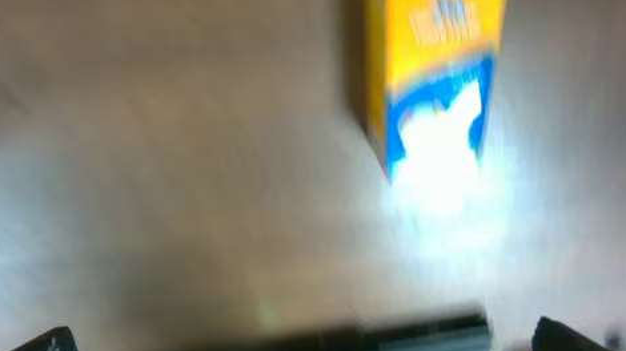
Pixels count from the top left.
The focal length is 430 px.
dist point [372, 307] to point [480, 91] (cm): 21.7
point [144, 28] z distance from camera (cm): 23.5
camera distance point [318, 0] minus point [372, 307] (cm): -13.5
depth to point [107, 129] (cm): 26.1
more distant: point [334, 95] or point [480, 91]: point [334, 95]
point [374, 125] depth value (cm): 26.2
